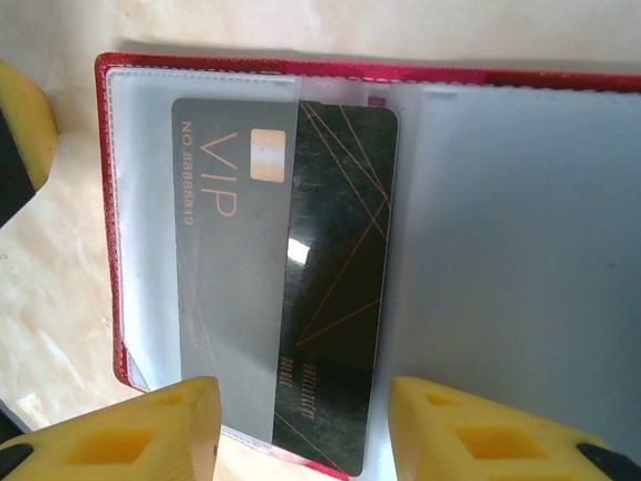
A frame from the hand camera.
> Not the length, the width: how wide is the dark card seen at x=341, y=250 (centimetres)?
roughly 2.0 cm
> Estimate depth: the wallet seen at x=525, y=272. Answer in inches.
roughly 3.0 in
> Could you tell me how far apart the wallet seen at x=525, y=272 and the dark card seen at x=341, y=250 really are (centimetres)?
roughly 3.3 cm
